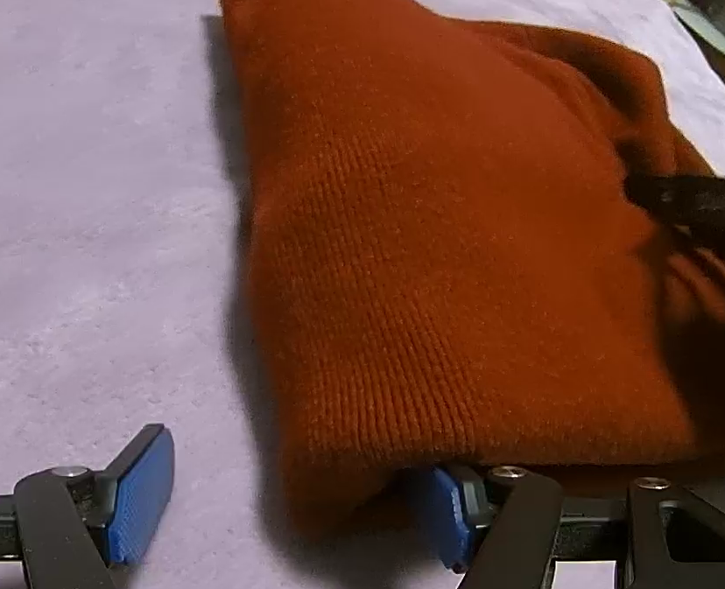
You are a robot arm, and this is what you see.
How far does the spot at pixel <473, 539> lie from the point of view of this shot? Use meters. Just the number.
0.101
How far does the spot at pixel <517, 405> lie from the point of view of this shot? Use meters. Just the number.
0.131
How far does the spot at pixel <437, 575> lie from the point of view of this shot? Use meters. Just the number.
0.161
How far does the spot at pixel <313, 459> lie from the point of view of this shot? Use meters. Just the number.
0.130
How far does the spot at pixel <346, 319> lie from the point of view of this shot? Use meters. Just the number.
0.141
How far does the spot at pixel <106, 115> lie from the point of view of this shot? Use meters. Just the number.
0.224
